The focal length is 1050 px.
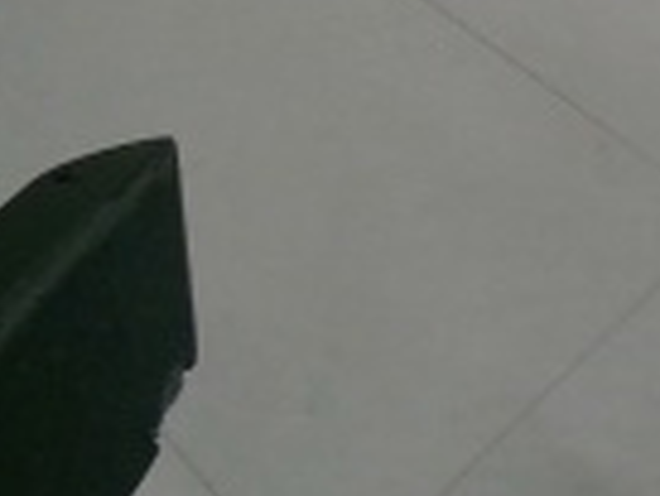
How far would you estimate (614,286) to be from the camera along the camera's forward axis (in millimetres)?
176

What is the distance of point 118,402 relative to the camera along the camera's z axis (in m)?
0.086

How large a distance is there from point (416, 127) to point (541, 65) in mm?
29

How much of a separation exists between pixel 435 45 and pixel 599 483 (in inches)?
3.70

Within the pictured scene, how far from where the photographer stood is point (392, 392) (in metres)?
0.171

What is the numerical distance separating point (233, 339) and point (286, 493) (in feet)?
0.092

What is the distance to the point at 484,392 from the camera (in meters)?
0.169

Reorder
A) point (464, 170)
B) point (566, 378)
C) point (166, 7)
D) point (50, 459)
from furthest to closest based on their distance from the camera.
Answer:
point (166, 7) > point (464, 170) > point (566, 378) > point (50, 459)

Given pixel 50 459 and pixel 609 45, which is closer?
pixel 50 459

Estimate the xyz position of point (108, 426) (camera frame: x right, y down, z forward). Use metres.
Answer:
(-0.016, 0.013, 0.085)

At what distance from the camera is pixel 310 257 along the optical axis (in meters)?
0.187

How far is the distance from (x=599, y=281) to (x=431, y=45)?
0.063m

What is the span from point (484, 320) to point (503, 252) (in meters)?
0.013

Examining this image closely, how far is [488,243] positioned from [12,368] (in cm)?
12.2

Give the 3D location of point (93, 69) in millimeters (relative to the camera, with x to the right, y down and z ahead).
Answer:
(-46, -36, 216)

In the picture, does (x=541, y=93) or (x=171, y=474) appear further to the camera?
(x=541, y=93)

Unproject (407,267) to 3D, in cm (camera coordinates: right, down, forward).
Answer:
(1.4, 0.3, 18.3)

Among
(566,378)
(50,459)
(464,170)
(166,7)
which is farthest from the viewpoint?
(166,7)

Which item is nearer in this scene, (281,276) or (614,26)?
(281,276)

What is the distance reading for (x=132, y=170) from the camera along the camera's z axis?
0.302 feet

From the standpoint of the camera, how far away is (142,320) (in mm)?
89

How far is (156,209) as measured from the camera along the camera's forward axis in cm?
9.2

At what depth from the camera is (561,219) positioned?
0.184m
